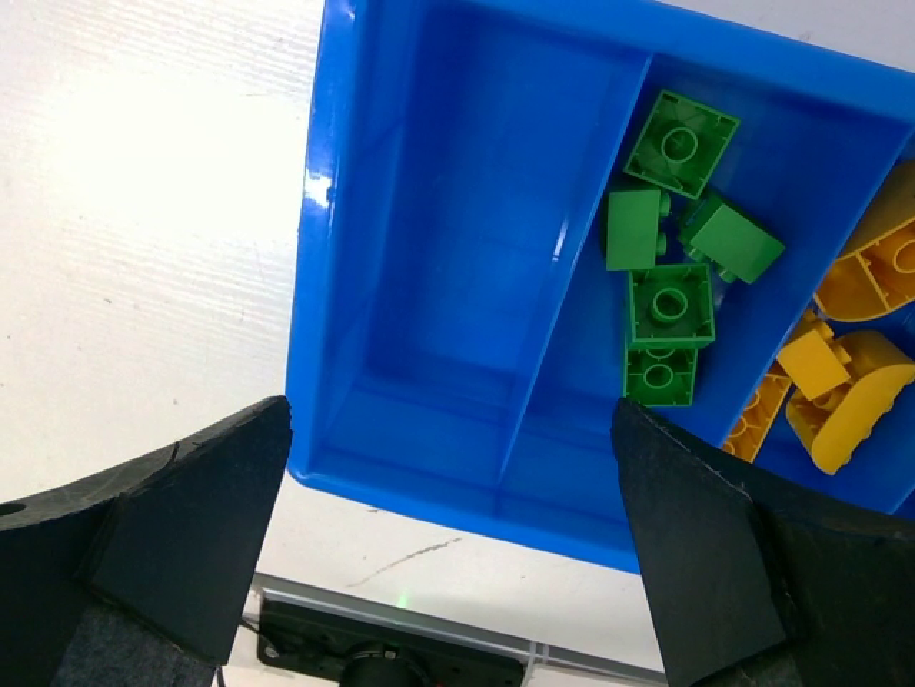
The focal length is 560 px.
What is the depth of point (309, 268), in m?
0.188
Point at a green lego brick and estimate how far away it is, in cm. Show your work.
Position in the image: (681, 143)
Opposite edges: (643, 127), (717, 162)
Apparent size = √((717 − 643)² + (162 − 127)²) = 82 px
Real size ≈ 3.1 cm
Depth = focal length × real size / apparent size = 560 × 3.1 / 82 = 21.2 cm
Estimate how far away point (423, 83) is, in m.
0.231
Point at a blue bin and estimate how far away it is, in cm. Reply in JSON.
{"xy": [455, 347], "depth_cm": 29.0}
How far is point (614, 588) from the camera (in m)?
0.368
